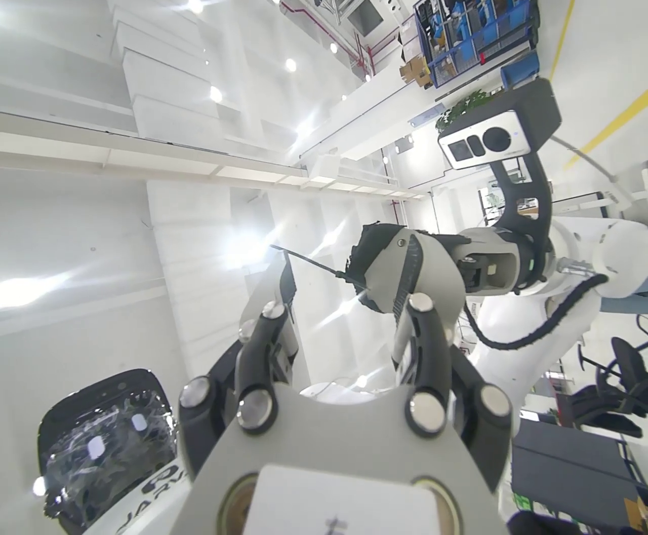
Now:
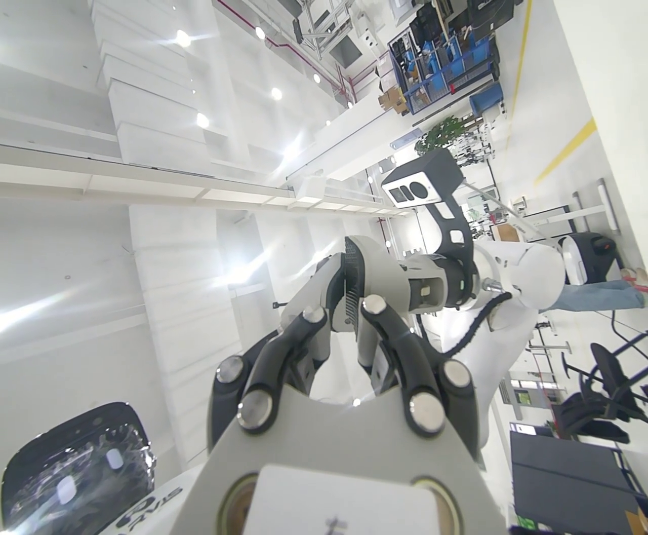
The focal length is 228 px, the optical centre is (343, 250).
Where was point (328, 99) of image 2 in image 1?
[345, 71]
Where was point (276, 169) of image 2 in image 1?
[289, 147]
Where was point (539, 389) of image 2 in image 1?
[545, 378]
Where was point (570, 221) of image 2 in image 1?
[602, 208]
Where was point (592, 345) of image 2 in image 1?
[613, 339]
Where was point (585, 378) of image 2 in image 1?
[602, 371]
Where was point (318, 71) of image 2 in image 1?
[335, 40]
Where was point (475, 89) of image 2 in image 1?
[508, 59]
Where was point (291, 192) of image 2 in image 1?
[304, 171]
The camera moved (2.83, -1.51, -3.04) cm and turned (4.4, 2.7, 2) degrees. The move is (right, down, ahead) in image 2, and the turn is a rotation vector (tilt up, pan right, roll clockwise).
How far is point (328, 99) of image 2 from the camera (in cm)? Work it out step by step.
Match in image 1: (345, 71)
Lens distortion: small
Corrected for the turn = (345, 71) rotated by (-4.4, -2.7, -2) degrees = (329, 98)
Disparity in x = 329 − 328 = 1 px, too small to triangulate
Depth ≈ 663.2 cm
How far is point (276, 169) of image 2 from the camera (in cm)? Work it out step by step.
Match in image 1: (289, 147)
Lens distortion: small
Corrected for the turn = (289, 147) rotated by (-4.4, -2.7, -2) degrees = (276, 168)
Disparity in y = 168 − 169 = -1 px, too small to triangulate
Depth ≈ 578.5 cm
